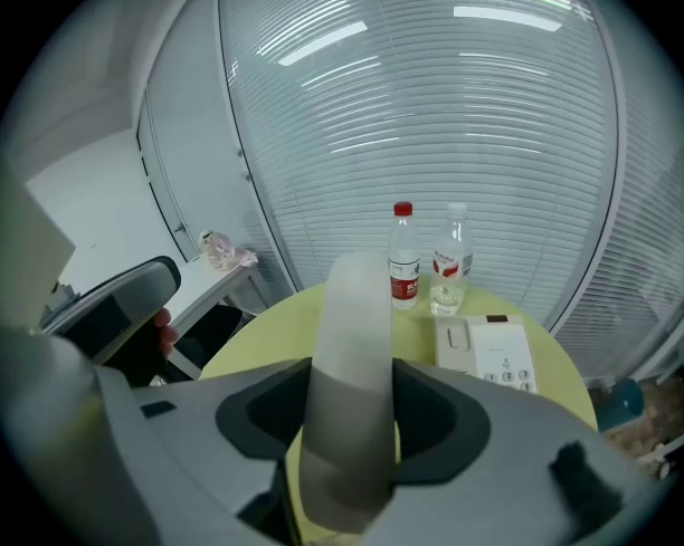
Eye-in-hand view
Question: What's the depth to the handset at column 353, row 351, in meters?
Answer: 0.10m

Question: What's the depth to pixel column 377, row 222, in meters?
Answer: 0.48m

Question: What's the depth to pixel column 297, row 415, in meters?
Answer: 0.08m

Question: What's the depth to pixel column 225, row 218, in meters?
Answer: 0.80m

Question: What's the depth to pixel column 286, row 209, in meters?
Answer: 0.61m

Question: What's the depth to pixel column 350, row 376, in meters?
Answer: 0.09m

